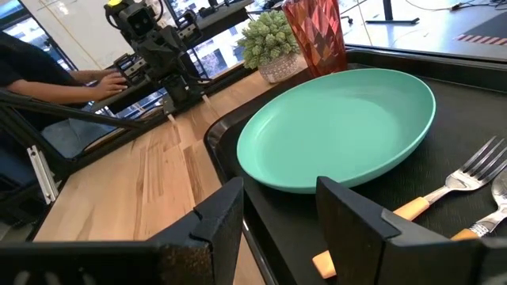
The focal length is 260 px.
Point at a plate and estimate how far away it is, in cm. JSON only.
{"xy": [344, 126], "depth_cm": 36.6}
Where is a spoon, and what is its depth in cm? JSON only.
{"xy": [486, 224], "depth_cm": 19.2}
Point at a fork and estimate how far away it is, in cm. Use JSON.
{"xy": [467, 179], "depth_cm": 23.0}
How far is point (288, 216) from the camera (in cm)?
28.3
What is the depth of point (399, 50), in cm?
44.8
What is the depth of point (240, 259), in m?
0.265
